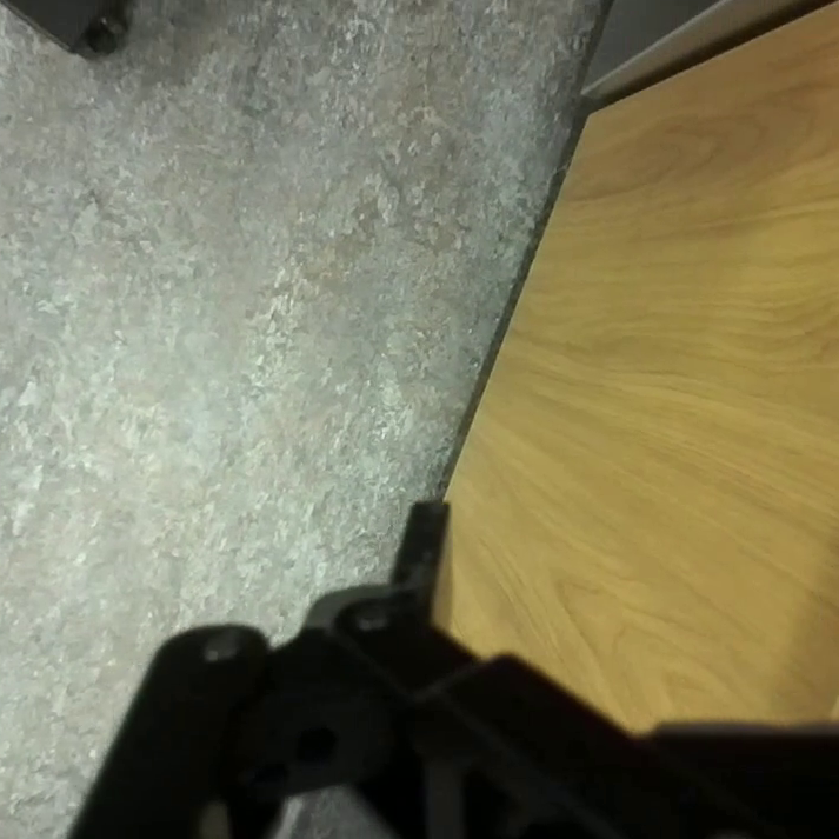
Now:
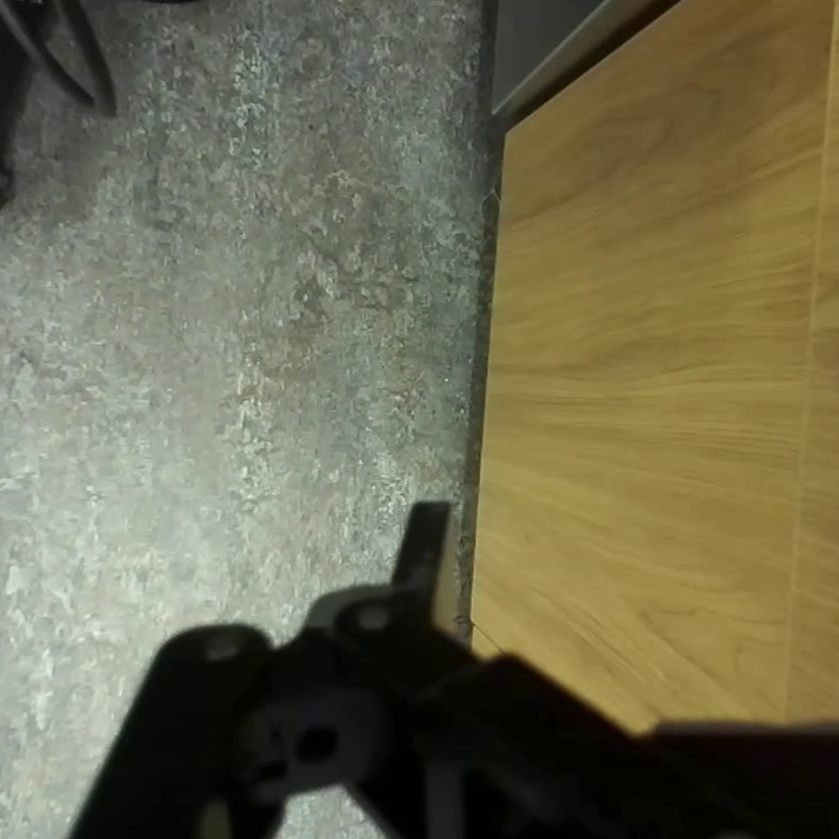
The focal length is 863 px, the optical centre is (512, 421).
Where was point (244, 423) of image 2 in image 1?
[273, 315]
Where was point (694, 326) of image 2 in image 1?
[679, 337]
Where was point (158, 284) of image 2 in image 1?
[231, 164]
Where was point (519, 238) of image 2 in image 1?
[570, 216]
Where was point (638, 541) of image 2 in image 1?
[576, 519]
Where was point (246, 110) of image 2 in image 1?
[357, 25]
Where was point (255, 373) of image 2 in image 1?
[296, 272]
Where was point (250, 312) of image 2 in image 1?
[307, 215]
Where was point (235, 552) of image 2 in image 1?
[231, 430]
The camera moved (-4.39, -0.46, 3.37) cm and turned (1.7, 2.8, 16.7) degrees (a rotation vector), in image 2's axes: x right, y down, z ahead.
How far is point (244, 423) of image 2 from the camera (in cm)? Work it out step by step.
In image 1: (273, 315)
Lens distortion: small
With the camera's turn undone = (273, 315) rotated by (-1.7, -2.8, -16.7) degrees = (211, 419)
Parallax in x = 211 - 244 = -33 px
Pixels from centre = 211 - 512 = -301 px
Depth = (focal length * move right - pixels from centre * move ahead) / parallax = (863 * (-4.39) - (-301) * 3.37) / (-33) = (-3788.57 - (-1014.37)) / (-33) = -2774.2 / (-33) = 84.1 cm
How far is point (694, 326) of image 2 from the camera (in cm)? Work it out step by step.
In image 1: (679, 337)
Lens distortion: small
With the camera's turn undone = (679, 337) rotated by (-1.7, -2.8, -16.7) degrees = (609, 325)
Parallax in x = 609 - 694 = -85 px
Pixels from centre = 609 - 512 = 97 px
Depth = (focal length * move right - pixels from centre * move ahead) / parallax = (863 * (-4.39) - 97 * 3.37) / (-85) = (-3788.57 - 326.89) / (-85) = -4115.46 / (-85) = 48.4 cm
